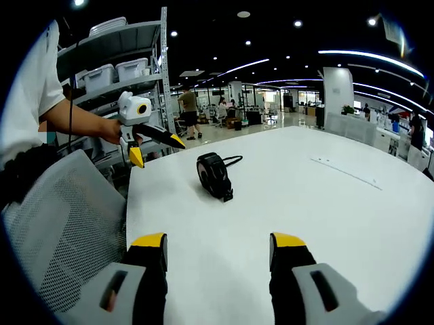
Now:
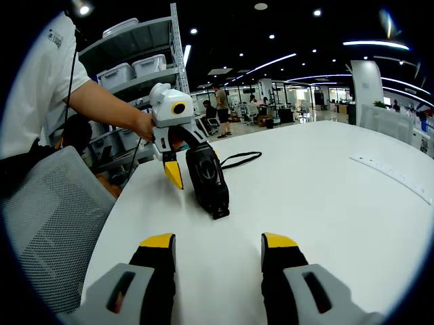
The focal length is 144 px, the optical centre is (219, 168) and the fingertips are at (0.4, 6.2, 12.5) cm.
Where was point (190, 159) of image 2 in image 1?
[205, 163]
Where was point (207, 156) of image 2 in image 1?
[218, 161]
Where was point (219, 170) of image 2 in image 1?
[225, 170]
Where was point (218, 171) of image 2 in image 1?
[225, 171]
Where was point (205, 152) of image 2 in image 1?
[215, 158]
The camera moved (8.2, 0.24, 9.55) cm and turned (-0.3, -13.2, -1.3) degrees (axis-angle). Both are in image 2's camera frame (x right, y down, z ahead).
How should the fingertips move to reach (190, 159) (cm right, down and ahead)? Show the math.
Same point in image 1: (205, 163)
Lens distortion: small
Corrected for the turn = (205, 163) rotated by (0.3, 13.2, 1.3) degrees = (238, 162)
Disparity in x = 238 − 190 = 48 px
Pixels from centre = 238 − 219 = 19 px
Depth = (focal length × move right − pixels from centre × move ahead) ÷ disparity = (144 × 8.2 − 19 × 9.55) ÷ 48 = (1180.8 − 181.45) ÷ 48 = 999.35 ÷ 48 = 20.8 cm
Right of the camera = (x − centre x) × depth ÷ focal length = (190 − 219) × 20.8 ÷ 144 = -4.2 cm
Down from the camera = (y − centre y) × depth ÷ focal length = (159 − 168) × 20.8 ÷ 144 = -1.3 cm
Offset = (right, down, depth) − fingertips = (-4.2, -1.3, 20.8) − (0.4, 6.2, 12.5) = (-4.6, -7.5, 8.3) cm
Between the fingers? no
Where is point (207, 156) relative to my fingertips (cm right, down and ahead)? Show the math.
Same point in image 1: (218, 161)
Lens distortion: small
Corrected for the turn = (218, 161) rotated by (0.3, 13.2, 1.3) degrees = (252, 160)
Disparity in x = 252 − 207 = 45 px
Pixels from centre = 252 − 219 = 33 px
Depth = (focal length × move right − pixels from centre × move ahead) ÷ disparity = (144 × 8.2 − 33 × 9.55) ÷ 45 = (1180.8 − 315.15) ÷ 45 = 865.65 ÷ 45 = 19.2 cm
Right of the camera = (x − centre x) × depth ÷ focal length = (207 − 219) × 19.2 ÷ 144 = -1.6 cm
Down from the camera = (y − centre y) × depth ÷ focal length = (156 − 168) × 19.2 ÷ 144 = -1.6 cm
Offset = (right, down, depth) − fingertips = (-1.6, -1.6, 19.2) − (0.4, 6.2, 12.5) = (-2.0, -7.8, 6.7) cm
Between the fingers? no
